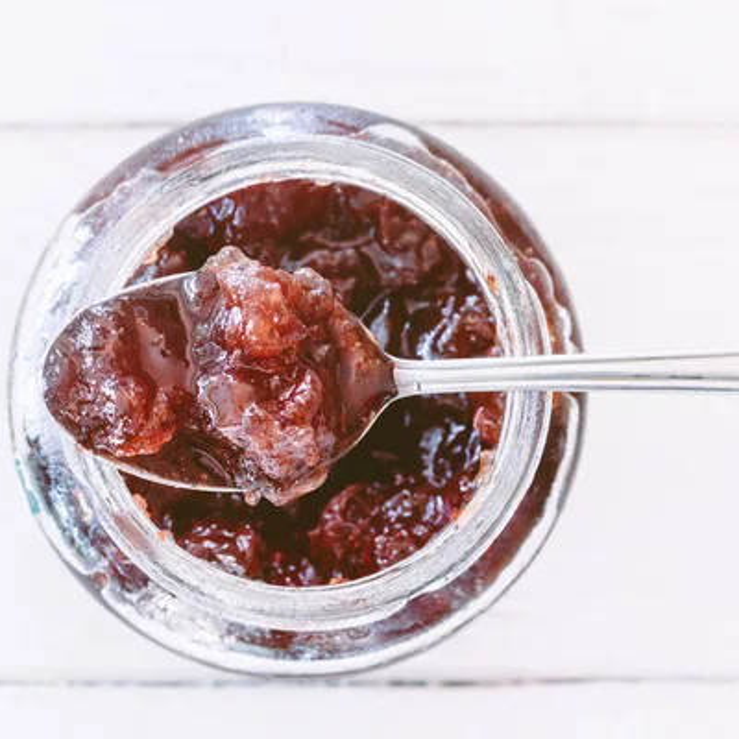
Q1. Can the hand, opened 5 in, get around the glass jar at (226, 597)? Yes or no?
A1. yes

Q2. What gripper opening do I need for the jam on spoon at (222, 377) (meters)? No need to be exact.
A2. I'd put it at 0.03 m.

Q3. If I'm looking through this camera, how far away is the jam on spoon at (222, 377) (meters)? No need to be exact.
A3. Roughly 0.24 m from the viewpoint.

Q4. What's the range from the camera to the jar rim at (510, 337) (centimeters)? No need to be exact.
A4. Around 25 cm.

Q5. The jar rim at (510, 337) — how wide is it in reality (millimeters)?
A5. My estimate is 62 mm.

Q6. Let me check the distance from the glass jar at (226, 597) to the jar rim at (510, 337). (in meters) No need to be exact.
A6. My estimate is 0.05 m.

